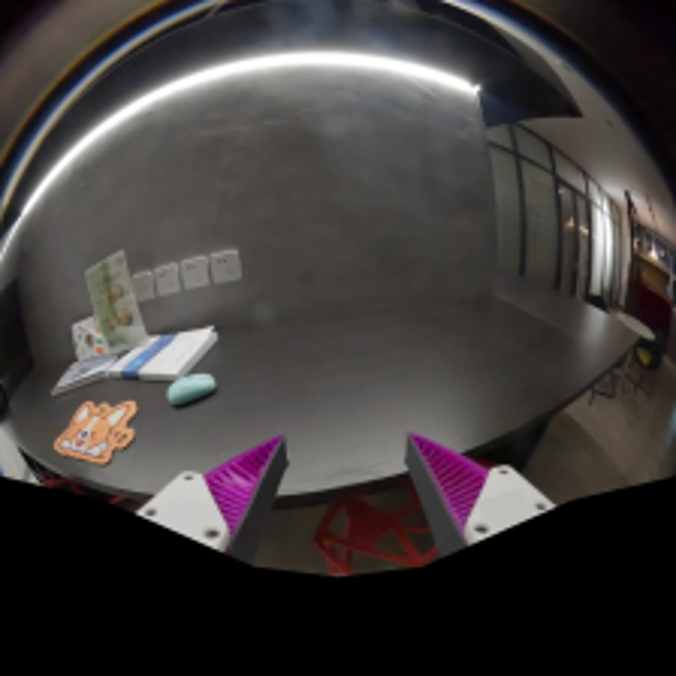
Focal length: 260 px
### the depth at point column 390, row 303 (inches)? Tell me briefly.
34.2in.

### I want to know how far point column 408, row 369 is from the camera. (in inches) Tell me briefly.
Depth: 19.6in.

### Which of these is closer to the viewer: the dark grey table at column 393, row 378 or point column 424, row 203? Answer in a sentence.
It looks like the dark grey table at column 393, row 378 is nearer.

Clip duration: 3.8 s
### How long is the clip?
The clip is 3.8 s long.

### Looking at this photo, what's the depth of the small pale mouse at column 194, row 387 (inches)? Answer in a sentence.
That's 17.3in.

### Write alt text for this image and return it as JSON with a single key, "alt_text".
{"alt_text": "Fisheye view of a purple-fingered gripper in front of a dark table with a few items on its left side"}

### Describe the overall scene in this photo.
A wide, fisheye view shows a dark table against a grey wall, with a bright strip of light curving overhead. Books or boxes, a pale teal rounded object and an orange cartoon animal shape sit towards the left of the table. Two gripper fingers with purple ribbed parts reach in from the bottom.

